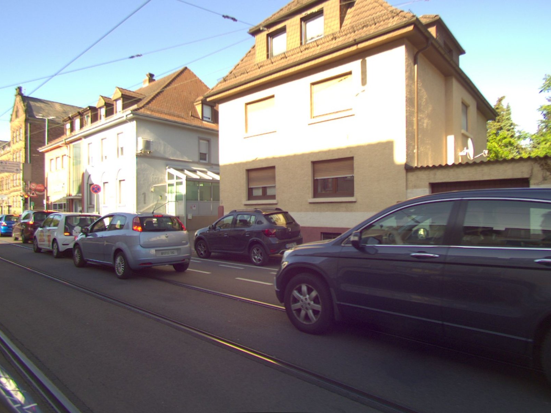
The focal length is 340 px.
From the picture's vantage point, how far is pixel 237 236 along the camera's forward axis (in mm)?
10291

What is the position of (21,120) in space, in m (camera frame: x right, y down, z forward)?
(-44.22, -14.48, 59.65)

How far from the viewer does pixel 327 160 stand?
12773mm

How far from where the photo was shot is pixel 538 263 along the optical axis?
2665 mm

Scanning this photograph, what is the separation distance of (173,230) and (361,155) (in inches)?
270

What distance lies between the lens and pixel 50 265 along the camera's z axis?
31.0 feet

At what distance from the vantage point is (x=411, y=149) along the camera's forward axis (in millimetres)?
11047

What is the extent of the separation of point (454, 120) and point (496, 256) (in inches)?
509

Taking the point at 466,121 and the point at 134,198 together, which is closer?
the point at 466,121

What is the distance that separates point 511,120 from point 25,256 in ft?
207

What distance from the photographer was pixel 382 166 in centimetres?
1122

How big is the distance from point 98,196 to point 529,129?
29.6 metres

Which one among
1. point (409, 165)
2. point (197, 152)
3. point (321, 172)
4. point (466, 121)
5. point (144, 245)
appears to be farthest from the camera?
point (197, 152)

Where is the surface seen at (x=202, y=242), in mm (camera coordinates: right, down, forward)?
(-2398, 1135, 11240)

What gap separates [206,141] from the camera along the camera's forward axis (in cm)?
2680

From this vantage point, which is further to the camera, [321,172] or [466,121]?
[466,121]

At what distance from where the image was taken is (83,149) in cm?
2803

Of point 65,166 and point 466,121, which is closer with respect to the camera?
point 466,121

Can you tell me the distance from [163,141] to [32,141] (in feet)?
163

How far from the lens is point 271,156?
47.0 feet

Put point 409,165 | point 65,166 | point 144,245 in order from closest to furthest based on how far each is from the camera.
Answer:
point 144,245
point 409,165
point 65,166

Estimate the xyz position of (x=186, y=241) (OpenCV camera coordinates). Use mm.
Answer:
(-2123, 818, 8195)

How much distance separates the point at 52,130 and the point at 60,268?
64677 millimetres
